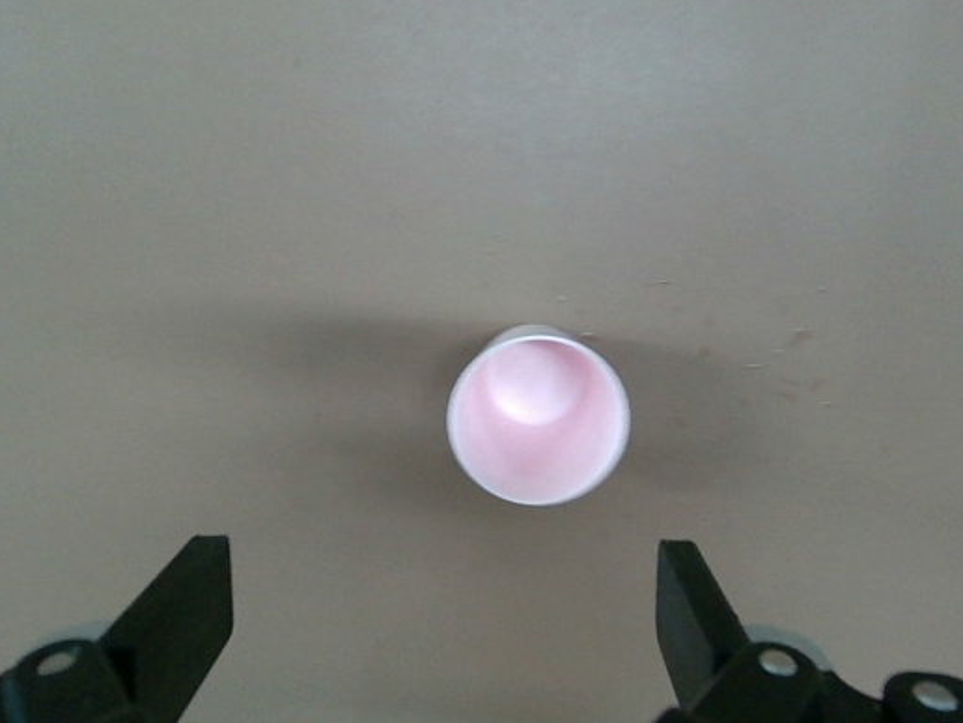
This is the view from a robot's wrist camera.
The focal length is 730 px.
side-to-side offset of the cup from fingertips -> Close to 3.5cm right.
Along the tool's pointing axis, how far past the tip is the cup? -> Around 22.5cm forward.
